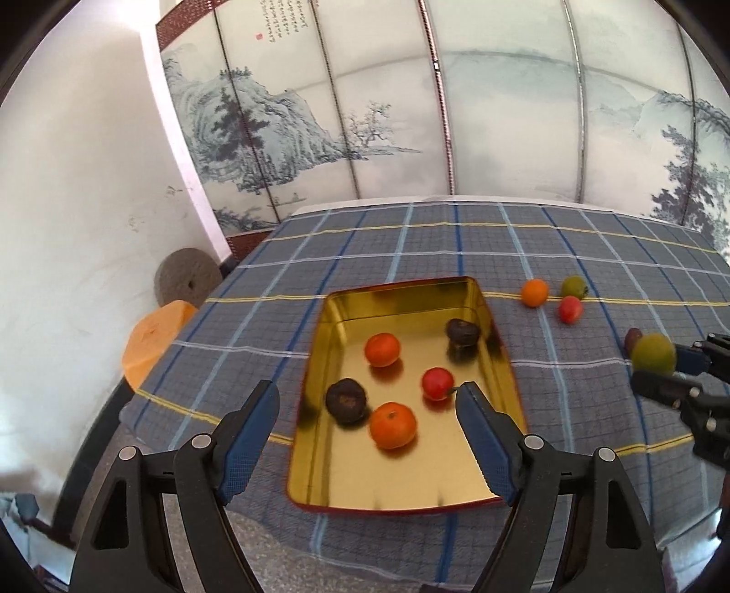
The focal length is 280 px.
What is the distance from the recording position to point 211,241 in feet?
5.51

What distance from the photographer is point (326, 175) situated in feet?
4.05

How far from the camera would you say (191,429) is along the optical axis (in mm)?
271

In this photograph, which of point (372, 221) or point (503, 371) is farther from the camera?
point (372, 221)

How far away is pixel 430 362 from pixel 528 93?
93.6cm

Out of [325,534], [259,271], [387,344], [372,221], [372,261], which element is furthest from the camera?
[372,221]

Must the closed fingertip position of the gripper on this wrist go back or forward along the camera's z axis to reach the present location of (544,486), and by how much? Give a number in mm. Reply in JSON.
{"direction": "back", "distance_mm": 80}

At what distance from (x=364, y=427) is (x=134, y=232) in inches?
64.97

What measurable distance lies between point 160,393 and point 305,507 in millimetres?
312

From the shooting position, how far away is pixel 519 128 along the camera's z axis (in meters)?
0.69

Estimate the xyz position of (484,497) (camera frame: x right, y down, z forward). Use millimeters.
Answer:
(95, 152, 175)

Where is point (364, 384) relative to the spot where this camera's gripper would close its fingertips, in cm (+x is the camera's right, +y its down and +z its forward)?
(-0.2, 4.4, 15.5)

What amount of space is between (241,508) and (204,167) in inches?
69.05

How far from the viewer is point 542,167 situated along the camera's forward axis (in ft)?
2.46

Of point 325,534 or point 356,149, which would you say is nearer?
point 325,534

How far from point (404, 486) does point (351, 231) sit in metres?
0.49

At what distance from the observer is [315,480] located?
214 millimetres

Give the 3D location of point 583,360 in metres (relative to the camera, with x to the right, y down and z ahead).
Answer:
(0.243, 0.058, 0.240)

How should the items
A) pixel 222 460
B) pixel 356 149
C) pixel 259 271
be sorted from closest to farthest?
pixel 222 460 < pixel 259 271 < pixel 356 149

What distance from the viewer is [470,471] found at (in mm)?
195

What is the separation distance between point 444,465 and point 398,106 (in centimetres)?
108.2

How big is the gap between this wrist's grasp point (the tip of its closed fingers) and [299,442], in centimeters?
11.9

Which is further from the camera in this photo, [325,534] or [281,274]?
[281,274]

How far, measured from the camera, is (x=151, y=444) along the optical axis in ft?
0.84

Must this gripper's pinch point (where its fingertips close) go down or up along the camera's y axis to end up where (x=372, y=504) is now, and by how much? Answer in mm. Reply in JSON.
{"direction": "down", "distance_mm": 126}

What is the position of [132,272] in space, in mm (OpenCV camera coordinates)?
(-1294, -202, 1153)

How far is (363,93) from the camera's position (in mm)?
873
